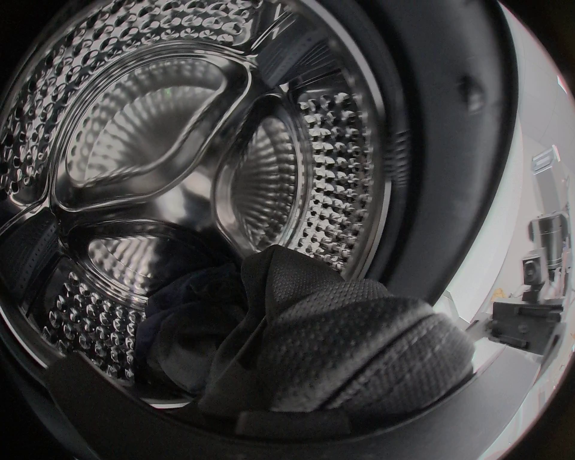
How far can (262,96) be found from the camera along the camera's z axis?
220mm

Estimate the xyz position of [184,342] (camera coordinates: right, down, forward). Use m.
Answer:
(-0.095, 0.104, 0.107)

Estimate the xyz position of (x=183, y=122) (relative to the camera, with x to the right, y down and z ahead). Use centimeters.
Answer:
(-14.5, -15.1, 16.5)

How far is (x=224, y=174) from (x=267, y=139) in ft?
0.37

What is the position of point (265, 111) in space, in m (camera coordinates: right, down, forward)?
(-0.040, -0.217, 0.241)

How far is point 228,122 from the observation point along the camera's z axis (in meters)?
0.20

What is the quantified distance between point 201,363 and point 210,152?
0.835 feet

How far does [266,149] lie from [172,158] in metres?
0.17

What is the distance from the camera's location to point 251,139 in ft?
0.80

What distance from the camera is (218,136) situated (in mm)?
199

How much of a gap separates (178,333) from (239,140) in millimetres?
271

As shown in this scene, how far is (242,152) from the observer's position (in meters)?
0.24

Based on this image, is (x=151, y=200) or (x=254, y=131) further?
(x=254, y=131)

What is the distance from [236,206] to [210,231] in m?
0.06

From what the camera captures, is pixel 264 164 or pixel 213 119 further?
pixel 264 164

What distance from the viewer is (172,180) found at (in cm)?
18.8

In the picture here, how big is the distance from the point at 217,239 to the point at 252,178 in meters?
0.13

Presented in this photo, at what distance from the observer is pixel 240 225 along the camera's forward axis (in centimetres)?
29.0

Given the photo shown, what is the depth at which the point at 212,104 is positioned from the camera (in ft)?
0.58

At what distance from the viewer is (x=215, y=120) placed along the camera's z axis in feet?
0.62
